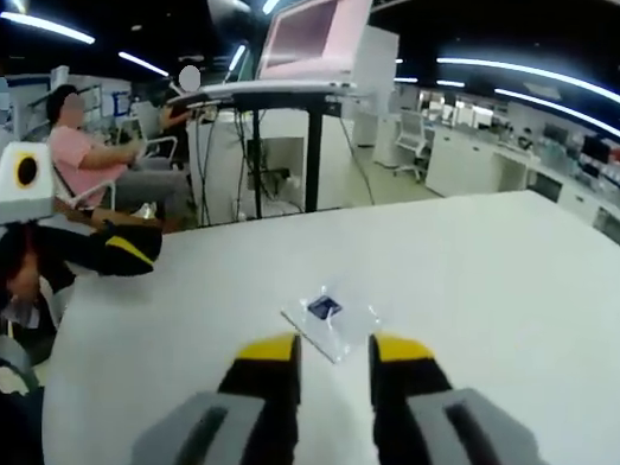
* **foreground pick, point (332, 17) vs the dark insert located at (328, 312):** the dark insert located at (328, 312)
* **d_depth(point (515, 201), the white tabletop located at (523, 291)):** 28.5 cm
* **nearer item, the raised monitor located at (315, 36) vs point (262, 352):** point (262, 352)
* **distance camera to point (382, 128):** 328.2 cm
* **point (506, 307) distance to camera:** 18.9 cm
* **point (191, 159) camera depth:** 148.5 cm
* **line length the dark insert located at (328, 312) to the raised monitor located at (315, 36):** 50.0 cm
* **viewer distance to point (390, 131):** 315.0 cm
